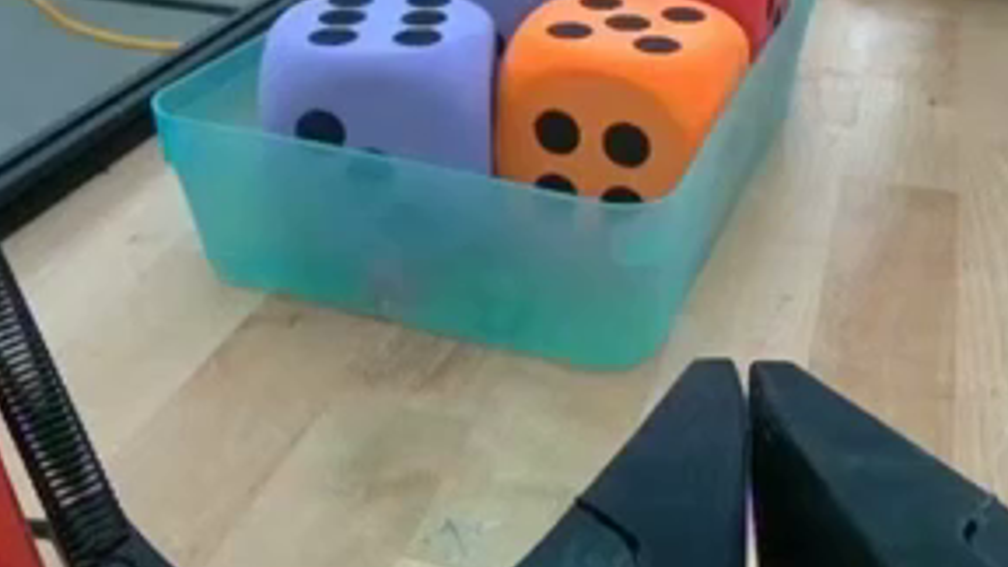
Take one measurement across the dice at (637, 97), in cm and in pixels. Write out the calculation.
Real size ≈ 7.6 cm
Edges: (501, 69), (720, 115)
Apparent size = √((720 - 501)² + (115 - 69)²) = 224 px
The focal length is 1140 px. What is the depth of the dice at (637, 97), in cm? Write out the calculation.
Distance from the camera = focal length · real size / apparent size = 1140 · 7.6 / 224 = 38.7 cm
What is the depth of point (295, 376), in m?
0.36
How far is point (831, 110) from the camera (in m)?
0.54
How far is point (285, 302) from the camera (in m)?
0.39
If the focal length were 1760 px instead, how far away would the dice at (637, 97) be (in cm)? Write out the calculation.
Distance from the camera = focal length · real size / apparent size = 1760 · 7.6 / 224 = 59.7 cm
